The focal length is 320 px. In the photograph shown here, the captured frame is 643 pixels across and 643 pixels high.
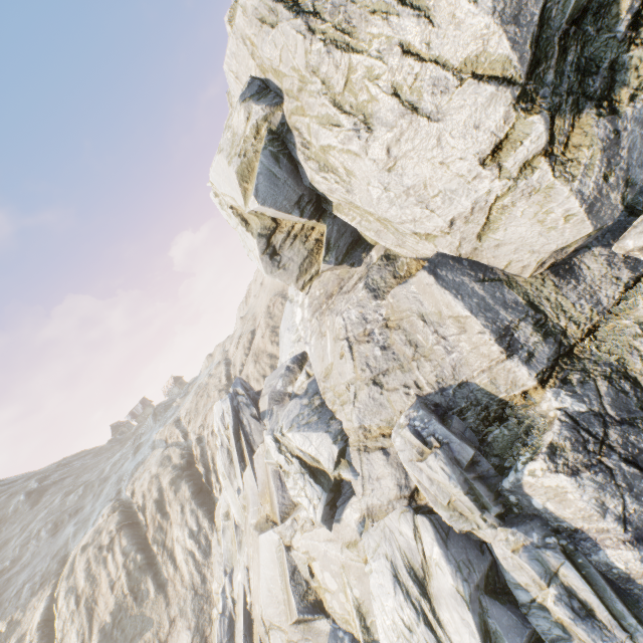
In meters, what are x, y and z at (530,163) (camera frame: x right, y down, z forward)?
(5.37, -4.06, 8.24)

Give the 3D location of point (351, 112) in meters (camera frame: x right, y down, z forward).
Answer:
(0.95, -6.73, 10.34)

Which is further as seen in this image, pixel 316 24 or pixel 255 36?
pixel 255 36

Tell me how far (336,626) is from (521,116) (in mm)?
19433

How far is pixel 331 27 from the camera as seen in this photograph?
377 inches

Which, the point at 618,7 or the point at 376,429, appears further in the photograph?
the point at 376,429

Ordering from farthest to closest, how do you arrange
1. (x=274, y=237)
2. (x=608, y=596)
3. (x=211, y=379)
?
1. (x=211, y=379)
2. (x=274, y=237)
3. (x=608, y=596)

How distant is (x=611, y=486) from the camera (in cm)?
826

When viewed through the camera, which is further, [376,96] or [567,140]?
[376,96]

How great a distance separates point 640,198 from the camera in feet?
29.7

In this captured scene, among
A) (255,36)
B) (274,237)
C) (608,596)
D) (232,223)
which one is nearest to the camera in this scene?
(608,596)

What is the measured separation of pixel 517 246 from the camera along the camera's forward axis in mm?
9953

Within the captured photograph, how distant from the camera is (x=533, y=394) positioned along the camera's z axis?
979 centimetres

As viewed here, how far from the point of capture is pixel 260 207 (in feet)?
45.3

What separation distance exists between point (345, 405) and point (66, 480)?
3317 inches

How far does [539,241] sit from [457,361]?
14.7 feet

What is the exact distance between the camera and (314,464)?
15180 mm

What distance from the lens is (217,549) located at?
24.1 m

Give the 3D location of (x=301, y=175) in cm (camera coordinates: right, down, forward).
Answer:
(-85, -632, 1389)

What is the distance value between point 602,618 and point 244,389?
18.7m

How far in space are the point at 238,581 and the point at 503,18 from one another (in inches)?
1102

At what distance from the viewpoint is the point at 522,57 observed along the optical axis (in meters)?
7.23

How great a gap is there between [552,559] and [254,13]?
19.7 meters
